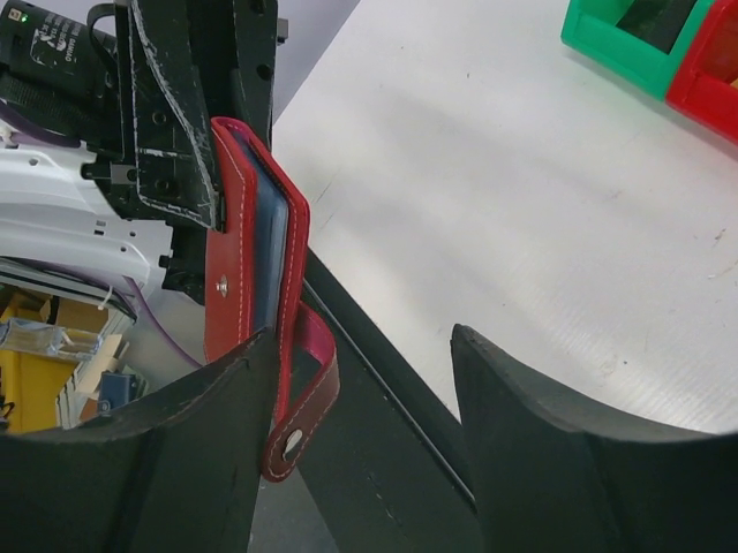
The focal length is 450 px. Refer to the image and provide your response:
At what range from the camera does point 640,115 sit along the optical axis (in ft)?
1.213

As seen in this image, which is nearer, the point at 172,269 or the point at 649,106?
the point at 649,106

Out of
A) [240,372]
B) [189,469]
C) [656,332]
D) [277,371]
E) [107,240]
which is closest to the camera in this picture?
[189,469]

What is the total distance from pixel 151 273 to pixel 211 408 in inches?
16.72

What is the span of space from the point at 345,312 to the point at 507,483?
417 millimetres

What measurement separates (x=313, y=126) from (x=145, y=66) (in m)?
0.472

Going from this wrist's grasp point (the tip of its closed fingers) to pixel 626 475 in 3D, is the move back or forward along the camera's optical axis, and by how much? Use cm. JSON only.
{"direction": "back", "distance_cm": 10.1}

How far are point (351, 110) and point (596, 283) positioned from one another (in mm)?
404

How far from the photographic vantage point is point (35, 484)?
1.75 inches

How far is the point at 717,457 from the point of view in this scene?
0.040 m

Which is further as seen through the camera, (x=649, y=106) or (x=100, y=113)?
(x=649, y=106)

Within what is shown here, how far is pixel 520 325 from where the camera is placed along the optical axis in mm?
378

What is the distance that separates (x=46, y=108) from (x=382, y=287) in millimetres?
318

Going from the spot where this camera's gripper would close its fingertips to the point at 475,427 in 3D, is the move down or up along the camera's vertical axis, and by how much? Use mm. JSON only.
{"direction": "down", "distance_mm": 20}

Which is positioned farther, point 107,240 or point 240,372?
point 107,240

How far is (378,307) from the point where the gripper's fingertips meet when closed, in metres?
0.327

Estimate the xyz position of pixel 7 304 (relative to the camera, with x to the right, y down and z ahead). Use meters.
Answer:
(-2.064, 0.126, 2.533)

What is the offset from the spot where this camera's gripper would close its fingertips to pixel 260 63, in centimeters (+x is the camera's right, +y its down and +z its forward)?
(-4.9, -11.7, 5.4)

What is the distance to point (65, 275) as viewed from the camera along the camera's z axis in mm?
730

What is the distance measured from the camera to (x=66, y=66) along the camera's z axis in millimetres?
248

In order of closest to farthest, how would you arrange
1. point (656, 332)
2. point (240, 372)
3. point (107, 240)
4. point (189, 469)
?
1. point (189, 469)
2. point (240, 372)
3. point (656, 332)
4. point (107, 240)

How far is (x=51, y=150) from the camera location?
0.318 m

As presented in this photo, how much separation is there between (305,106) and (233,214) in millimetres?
591

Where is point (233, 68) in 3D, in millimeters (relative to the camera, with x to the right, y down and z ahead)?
(-62, -97, 202)

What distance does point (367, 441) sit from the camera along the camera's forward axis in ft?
1.409

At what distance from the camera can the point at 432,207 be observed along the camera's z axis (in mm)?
472

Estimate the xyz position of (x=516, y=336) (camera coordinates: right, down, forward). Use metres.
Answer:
(0.122, 0.046, 0.377)
